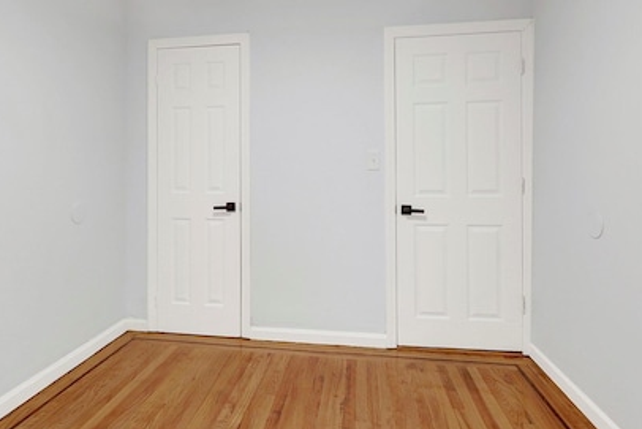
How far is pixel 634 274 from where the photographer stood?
190 centimetres

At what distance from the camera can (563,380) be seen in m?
2.53

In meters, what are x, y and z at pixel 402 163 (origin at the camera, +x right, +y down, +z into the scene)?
(0.55, -0.36, 2.93)

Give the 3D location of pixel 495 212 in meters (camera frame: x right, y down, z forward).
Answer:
(1.15, -0.03, 2.91)

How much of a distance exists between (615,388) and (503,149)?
1.44 metres

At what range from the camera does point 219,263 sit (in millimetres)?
3144

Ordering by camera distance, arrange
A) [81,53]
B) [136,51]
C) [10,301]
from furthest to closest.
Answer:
[136,51] > [81,53] > [10,301]

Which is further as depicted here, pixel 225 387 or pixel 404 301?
pixel 404 301

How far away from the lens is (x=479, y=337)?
9.90 ft

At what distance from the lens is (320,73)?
9.57 ft

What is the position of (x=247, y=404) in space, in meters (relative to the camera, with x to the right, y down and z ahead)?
(-0.40, 0.99, 2.33)

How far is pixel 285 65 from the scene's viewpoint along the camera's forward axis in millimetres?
2933

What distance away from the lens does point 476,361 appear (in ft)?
9.48

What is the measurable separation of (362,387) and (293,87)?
1.97 m

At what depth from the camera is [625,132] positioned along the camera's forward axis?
1.89 m

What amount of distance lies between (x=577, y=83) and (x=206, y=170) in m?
2.37

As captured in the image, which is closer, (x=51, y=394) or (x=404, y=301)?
(x=51, y=394)

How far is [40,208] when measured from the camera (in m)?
2.29

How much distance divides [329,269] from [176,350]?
3.88 feet

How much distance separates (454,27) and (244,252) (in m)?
2.12

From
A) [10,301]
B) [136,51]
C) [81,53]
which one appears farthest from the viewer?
[136,51]

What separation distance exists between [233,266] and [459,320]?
1.61 m
